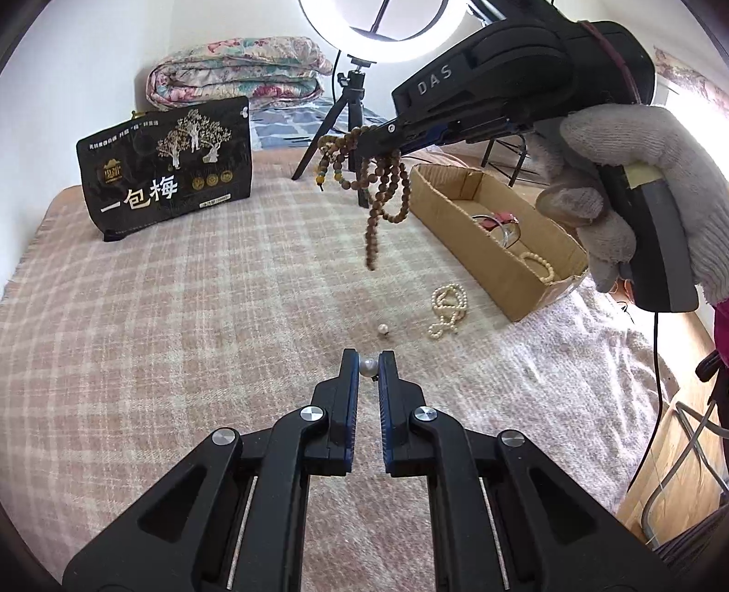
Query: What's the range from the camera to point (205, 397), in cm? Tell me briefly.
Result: Point (205, 397) has a depth from the camera of 17.3 centimeters.
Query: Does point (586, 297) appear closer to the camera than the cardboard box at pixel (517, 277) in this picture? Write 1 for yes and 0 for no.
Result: 0
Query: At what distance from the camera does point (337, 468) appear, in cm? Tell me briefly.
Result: Measured from the camera, point (337, 468) is 6.8 centimeters away.
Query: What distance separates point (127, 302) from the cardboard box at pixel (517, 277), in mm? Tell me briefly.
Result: Going straight from point (127, 302) to the cardboard box at pixel (517, 277) covers 387 millimeters.
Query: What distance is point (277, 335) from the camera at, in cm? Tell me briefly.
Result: From the viewpoint of this photo, point (277, 335) is 22.2 centimeters away.
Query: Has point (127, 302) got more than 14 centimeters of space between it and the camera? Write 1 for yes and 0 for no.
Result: 1
